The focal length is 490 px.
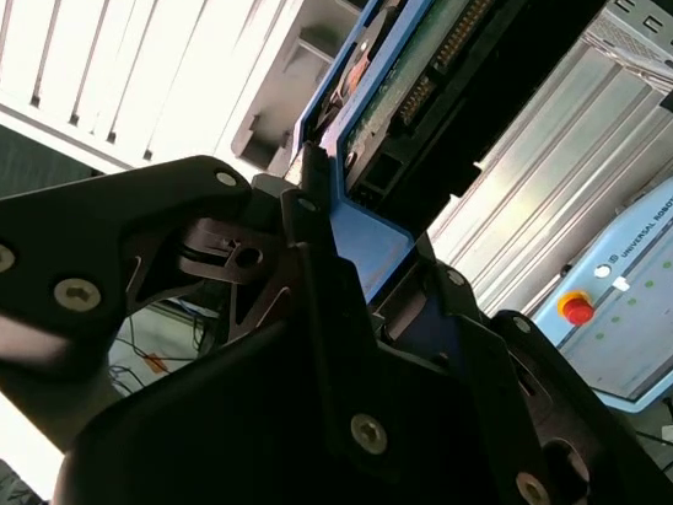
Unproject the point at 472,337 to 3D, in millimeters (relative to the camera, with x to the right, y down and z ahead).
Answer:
(28, 17, 100)

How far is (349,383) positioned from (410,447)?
1.4cm

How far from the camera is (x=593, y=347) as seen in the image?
1.962ft

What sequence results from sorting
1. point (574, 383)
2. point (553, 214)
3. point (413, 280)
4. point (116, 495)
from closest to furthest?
point (116, 495)
point (574, 383)
point (413, 280)
point (553, 214)

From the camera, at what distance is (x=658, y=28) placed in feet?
0.911

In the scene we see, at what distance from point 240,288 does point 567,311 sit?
0.514 m

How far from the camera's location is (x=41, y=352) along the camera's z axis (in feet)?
0.210

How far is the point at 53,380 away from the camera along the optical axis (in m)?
0.067

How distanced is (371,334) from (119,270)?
0.140 ft

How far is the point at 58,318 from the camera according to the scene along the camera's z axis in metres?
0.064

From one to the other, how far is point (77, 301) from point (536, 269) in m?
0.578

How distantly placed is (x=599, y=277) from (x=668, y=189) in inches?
4.36

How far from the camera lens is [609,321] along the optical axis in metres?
0.574

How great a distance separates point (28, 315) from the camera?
0.062 metres

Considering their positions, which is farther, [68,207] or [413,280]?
[413,280]

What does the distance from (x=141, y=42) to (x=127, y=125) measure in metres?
0.087

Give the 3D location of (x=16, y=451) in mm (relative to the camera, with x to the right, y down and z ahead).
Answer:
(-44, 28, 66)

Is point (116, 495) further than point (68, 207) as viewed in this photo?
No

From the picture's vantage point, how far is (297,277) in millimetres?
91

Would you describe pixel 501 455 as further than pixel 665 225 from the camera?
No

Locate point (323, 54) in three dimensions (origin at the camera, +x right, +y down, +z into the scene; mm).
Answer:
(-11, -167, 404)

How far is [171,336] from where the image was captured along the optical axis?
1532 millimetres

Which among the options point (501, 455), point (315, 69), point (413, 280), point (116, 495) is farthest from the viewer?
point (315, 69)
